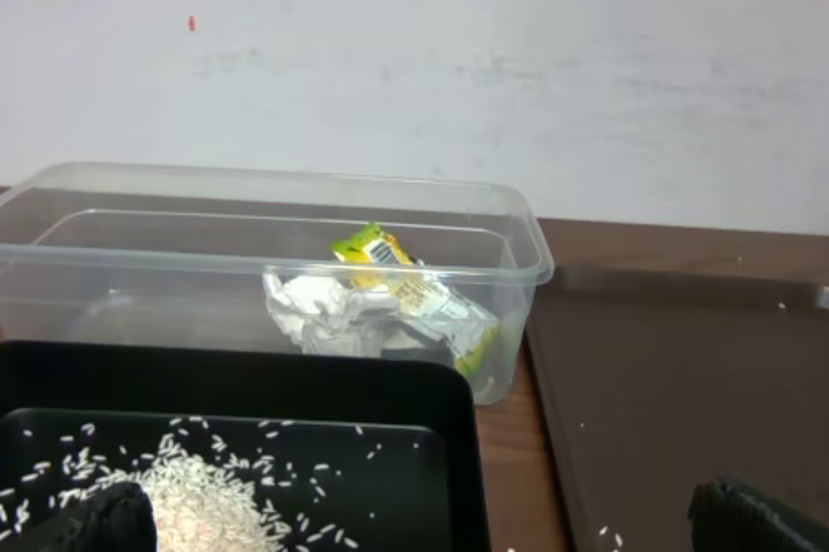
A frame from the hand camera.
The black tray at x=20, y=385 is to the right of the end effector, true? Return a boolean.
False

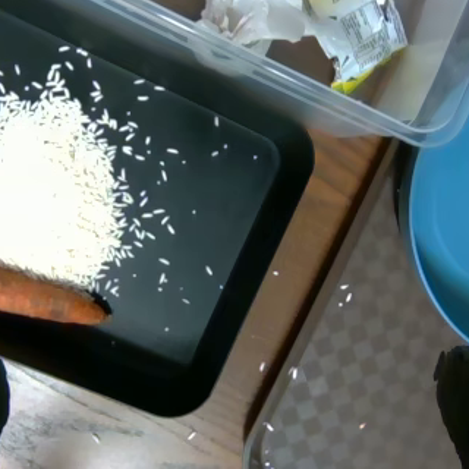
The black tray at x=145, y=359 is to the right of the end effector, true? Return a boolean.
False

